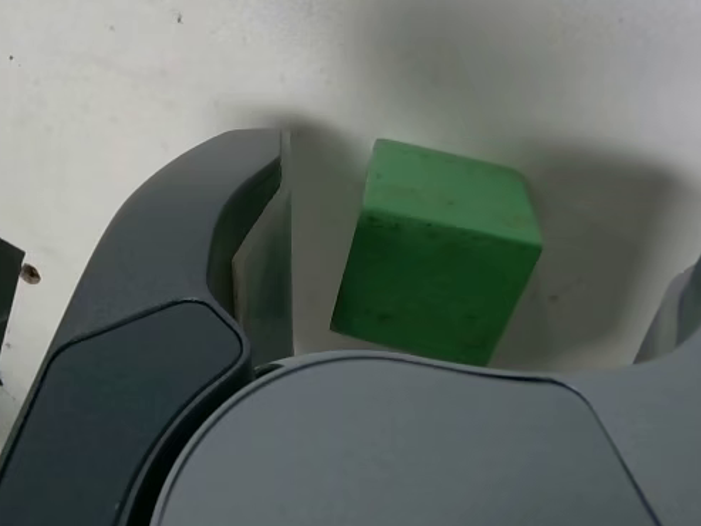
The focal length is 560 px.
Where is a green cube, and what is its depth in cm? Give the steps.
Position in the image: (437, 250)
Endpoints: (355, 235), (529, 277)
Span in pixels = √((529 − 355)² + (277 − 235)²) = 179 px
Real span ≈ 3.8 cm
Depth = focal length × real span ÷ span in pixels = 560 × 3.8 ÷ 179 = 11.9 cm
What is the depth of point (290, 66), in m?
0.153
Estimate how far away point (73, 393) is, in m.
0.066
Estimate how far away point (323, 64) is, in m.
0.150
